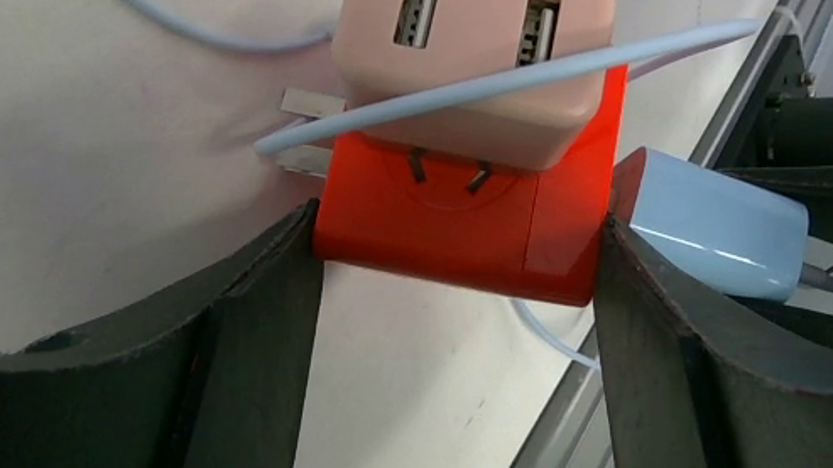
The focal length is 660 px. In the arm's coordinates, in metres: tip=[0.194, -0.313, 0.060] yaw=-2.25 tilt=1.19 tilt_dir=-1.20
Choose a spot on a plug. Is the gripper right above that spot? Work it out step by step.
Plug: at (441, 12)
Going straight down, the gripper lands at: (462, 226)
Error right in the image ≈ -0.035 m
Error up in the image ≈ 0.037 m
Image right, in the arm's axes = (cos(yaw), sin(yaw)) = (cos(-2.25), sin(-2.25)) = (-0.628, -0.778)
Image up, in the arm's axes = (-sin(yaw), cos(yaw)) = (0.778, -0.628)
Move = error right · image right + error up · image up = -0.035 · (-0.628, -0.778) + 0.037 · (0.778, -0.628) = (0.051, 0.004) m
Goal = tip + move = (0.194, -0.313) + (0.051, 0.004) = (0.245, -0.309) m
Length of the move = √(0.051² + 0.004²) = 0.051 m
Lined up (within 0.02 m)? 0.051 ≥ 0.02, so no
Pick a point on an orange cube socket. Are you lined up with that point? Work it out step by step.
Orange cube socket: at (408, 212)
Going straight down, the gripper lands at: (462, 226)
Error right in the image ≈ -0.020 m
Error up in the image ≈ 0.004 m
Image right, in the arm's axes = (cos(yaw), sin(yaw)) = (cos(-2.25), sin(-2.25)) = (-0.628, -0.778)
Image up, in the arm's axes = (-sin(yaw), cos(yaw)) = (0.778, -0.628)
Move = error right · image right + error up · image up = -0.020 · (-0.628, -0.778) + 0.004 · (0.778, -0.628) = (0.016, 0.013) m
Goal = tip + move = (0.194, -0.313) + (0.016, 0.013) = (0.210, -0.300) m
Length of the move = √(0.016² + 0.013²) = 0.021 m
Lined up (within 0.02 m)? 0.021 ≥ 0.02, so no
